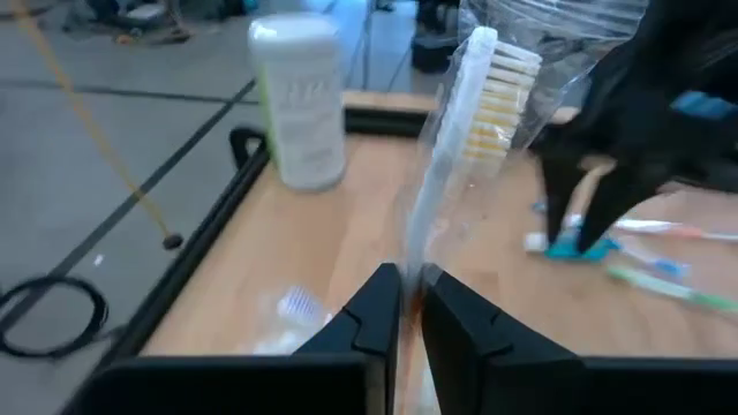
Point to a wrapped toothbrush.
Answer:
[457, 137]

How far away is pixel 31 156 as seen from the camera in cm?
214.5

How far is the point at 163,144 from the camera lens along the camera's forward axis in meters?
2.23

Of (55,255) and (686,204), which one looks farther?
(55,255)

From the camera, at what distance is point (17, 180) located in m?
1.97

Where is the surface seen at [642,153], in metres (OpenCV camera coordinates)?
(0.181, -0.038, 0.247)

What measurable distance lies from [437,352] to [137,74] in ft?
12.27

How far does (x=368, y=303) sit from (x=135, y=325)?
374 mm

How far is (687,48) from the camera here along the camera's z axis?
0.21 m

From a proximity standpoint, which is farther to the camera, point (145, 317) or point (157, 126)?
point (157, 126)

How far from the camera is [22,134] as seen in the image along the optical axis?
91.36 inches

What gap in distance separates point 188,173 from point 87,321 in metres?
0.91

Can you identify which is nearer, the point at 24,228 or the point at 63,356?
the point at 63,356

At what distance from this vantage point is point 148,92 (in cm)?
279.6

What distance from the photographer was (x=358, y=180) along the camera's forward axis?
56.6 centimetres

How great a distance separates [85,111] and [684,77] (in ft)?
10.65

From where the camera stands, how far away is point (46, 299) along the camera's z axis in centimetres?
140.3

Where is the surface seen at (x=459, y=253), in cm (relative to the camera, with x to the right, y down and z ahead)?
(10.7, 5.1, 45.6)
